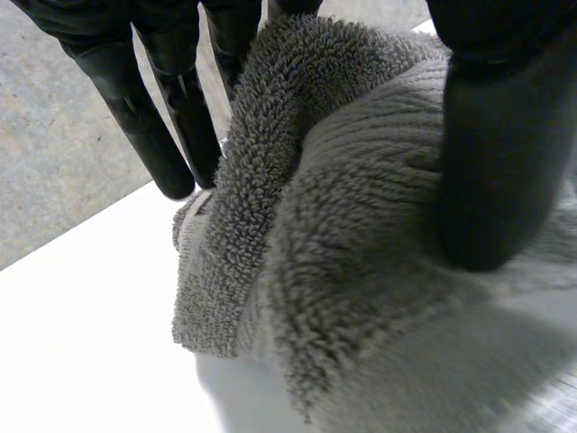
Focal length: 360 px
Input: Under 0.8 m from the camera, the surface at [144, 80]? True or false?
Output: True
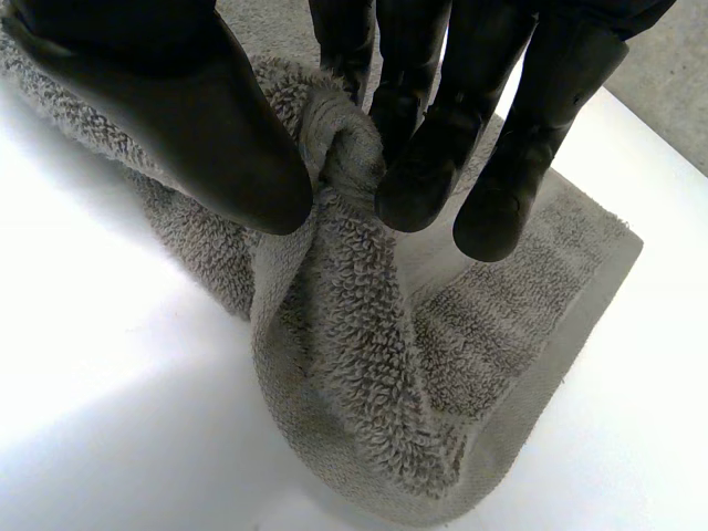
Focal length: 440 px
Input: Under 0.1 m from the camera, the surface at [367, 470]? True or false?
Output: False
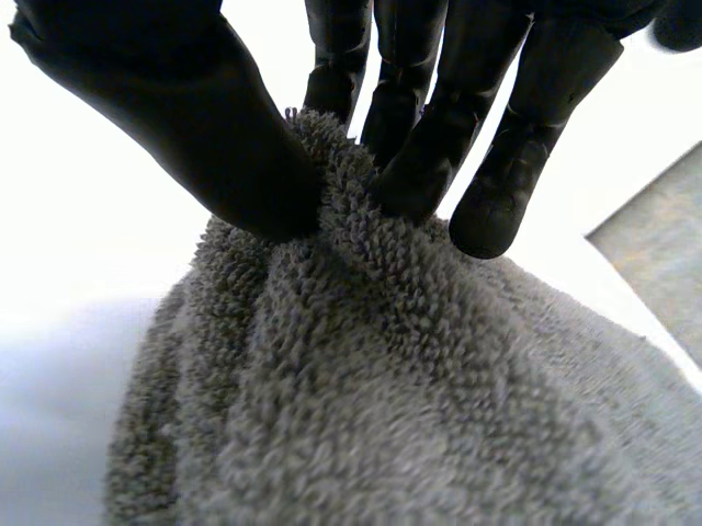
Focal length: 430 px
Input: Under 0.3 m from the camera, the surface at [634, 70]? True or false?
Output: False
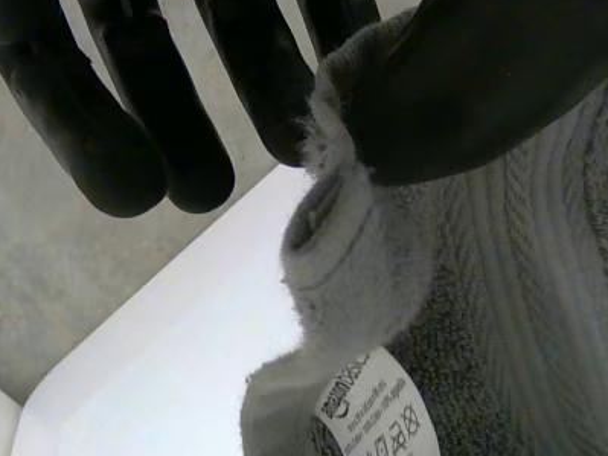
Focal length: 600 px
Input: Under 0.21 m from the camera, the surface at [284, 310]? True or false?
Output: False
